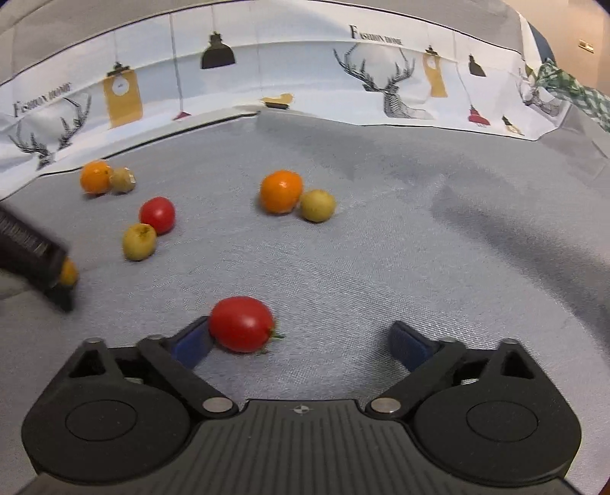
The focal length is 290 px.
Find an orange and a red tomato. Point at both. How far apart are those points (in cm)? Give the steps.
Orange: at (280, 188), depth: about 21.5 cm
Red tomato: at (240, 322), depth: about 11.8 cm
Gap across the image: about 8.1 cm
Depth gap = 21.5 - 11.8 = 9.7 cm
Total distance = sqrt(gap across the image^2 + depth gap^2) = sqrt(8.1^2 + 9.7^2) = 12.6 cm
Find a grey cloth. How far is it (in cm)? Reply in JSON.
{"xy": [479, 239], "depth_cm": 19.9}
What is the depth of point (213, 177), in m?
0.252
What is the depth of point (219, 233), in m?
0.199
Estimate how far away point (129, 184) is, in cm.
23.5
